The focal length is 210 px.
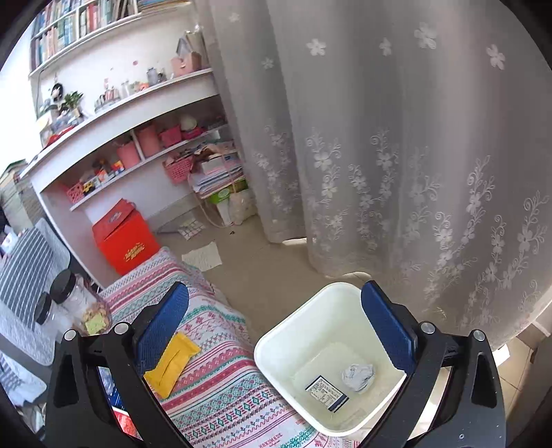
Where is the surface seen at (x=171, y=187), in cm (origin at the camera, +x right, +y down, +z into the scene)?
(-63.7, -22.7, 116.4)

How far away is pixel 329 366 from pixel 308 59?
0.699 meters

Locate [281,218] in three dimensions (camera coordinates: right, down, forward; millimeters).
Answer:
(16, -25, 779)

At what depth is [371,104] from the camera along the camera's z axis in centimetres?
33.8

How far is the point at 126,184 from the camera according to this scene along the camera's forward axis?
3.176 ft

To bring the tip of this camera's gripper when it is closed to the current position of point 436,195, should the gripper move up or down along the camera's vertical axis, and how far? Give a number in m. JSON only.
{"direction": "up", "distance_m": 0.080}

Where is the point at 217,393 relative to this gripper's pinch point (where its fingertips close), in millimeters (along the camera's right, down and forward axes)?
(-94, 228, 118)

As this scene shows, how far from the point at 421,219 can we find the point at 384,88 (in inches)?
9.93

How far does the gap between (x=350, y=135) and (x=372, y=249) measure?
1.073 ft

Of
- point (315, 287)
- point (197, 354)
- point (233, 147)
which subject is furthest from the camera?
point (233, 147)

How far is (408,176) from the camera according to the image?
297 millimetres

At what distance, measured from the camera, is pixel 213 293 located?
0.619 meters

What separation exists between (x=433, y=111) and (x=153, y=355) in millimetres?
352

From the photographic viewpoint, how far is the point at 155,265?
0.511 metres

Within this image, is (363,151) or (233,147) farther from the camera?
(233,147)

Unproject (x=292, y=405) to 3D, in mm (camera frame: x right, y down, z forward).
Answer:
(23, 255, 221)

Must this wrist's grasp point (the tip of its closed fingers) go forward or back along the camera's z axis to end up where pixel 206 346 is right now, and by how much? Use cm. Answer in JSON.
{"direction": "forward", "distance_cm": 18.9}

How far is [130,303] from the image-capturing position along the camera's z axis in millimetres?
413

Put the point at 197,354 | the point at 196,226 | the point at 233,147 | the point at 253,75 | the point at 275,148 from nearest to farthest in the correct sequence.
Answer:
the point at 197,354
the point at 253,75
the point at 275,148
the point at 233,147
the point at 196,226

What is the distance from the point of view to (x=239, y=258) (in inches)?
33.87

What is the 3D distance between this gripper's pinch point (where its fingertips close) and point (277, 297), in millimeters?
592

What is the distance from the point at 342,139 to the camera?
0.400 meters

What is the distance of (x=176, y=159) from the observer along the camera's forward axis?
101.7 cm

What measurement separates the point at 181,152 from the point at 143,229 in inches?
20.32

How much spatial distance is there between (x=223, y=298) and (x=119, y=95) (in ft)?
3.495

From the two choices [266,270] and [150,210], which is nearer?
[266,270]
